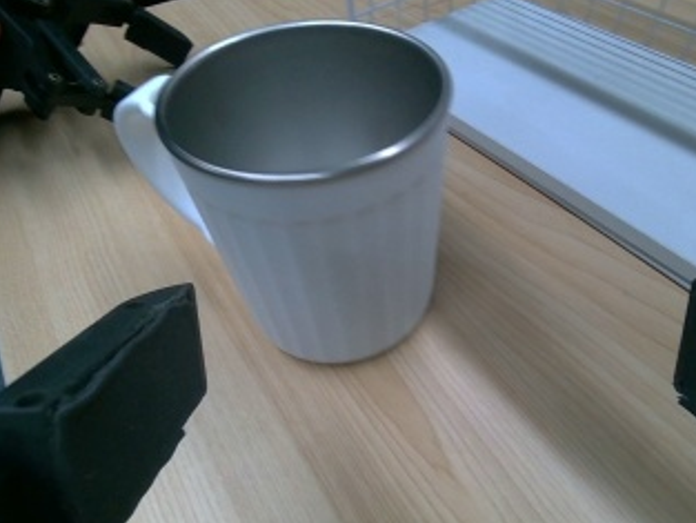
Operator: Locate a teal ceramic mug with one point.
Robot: Not in frame.
